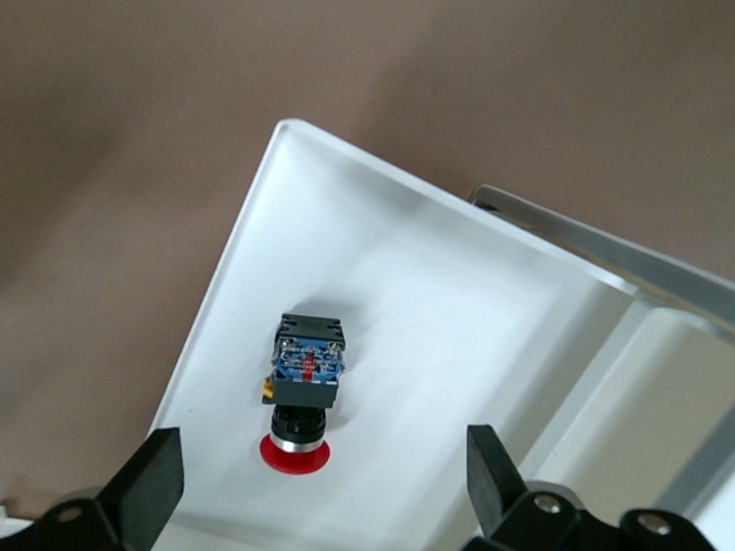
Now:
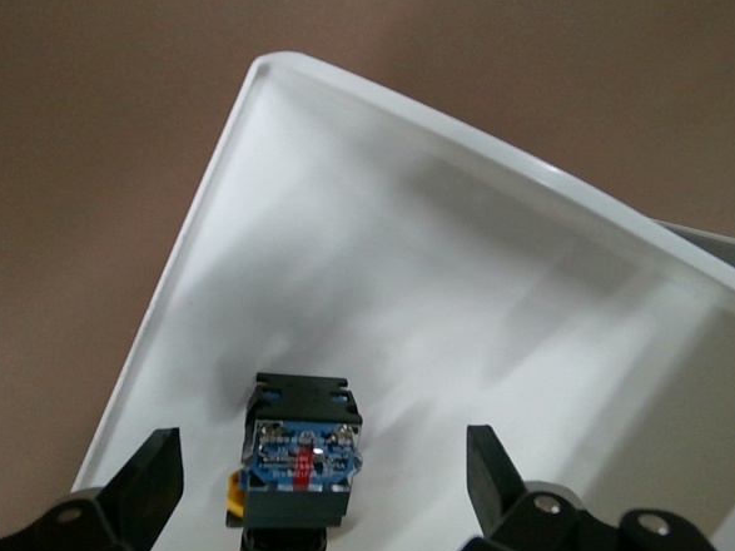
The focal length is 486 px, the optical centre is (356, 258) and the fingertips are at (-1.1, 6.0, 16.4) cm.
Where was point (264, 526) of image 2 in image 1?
[285, 404]
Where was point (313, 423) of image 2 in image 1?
[314, 340]
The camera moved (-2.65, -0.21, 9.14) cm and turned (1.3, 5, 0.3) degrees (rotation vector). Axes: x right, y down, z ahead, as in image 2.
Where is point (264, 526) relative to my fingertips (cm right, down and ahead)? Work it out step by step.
Match in image 1: (285, 404)
Lens distortion: small
Without the rotation = (285, 404) rotated by (-1.3, -5, -0.3) degrees = (241, 419)
Shift in y = 419 - 526 = -107 px
Pixels from centre = 419 - 258 = 161 px
Depth = (focal length * move down - pixels from centre * move ahead) / shift = (486 * (-0.21) - 161 * 9.14) / (-107) = (-102.06 - 1471.54) / (-107) = -1573.6 / (-107) = 14.7 cm
Right of the camera = (x - centre x) * depth / focal length = (264 - 356) * 14.7 / 486 = -2.8 cm
Down from the camera = (y - centre y) * depth / focal length = (526 - 258) * 14.7 / 486 = 8.1 cm
Offset = (right, down, depth) - fingertips = (-2.8, 8.1, 14.7) - (-1.1, 6.0, 16.4) = (-1.7, 2.1, -1.7) cm
Between the fingers? no
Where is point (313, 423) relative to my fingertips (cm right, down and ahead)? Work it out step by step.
Match in image 1: (314, 340)
Lens distortion: small
Without the rotation = (314, 340) rotated by (-1.3, -5, -0.3) degrees = (271, 353)
Shift in y = 353 - 423 = -70 px
Pixels from centre = 353 - 258 = 95 px
Depth = (focal length * move down - pixels from centre * move ahead) / shift = (486 * (-0.21) - 95 * 9.14) / (-70) = (-102.06 - 868.3) / (-70) = -970.36 / (-70) = 13.9 cm
Right of the camera = (x - centre x) * depth / focal length = (313 - 356) * 13.9 / 486 = -1.2 cm
Down from the camera = (y - centre y) * depth / focal length = (423 - 258) * 13.9 / 486 = 4.7 cm
Offset = (right, down, depth) - fingertips = (-1.2, 4.7, 13.9) - (-1.1, 6.0, 16.4) = (-0.1, -1.3, -2.5) cm
Between the fingers? maybe
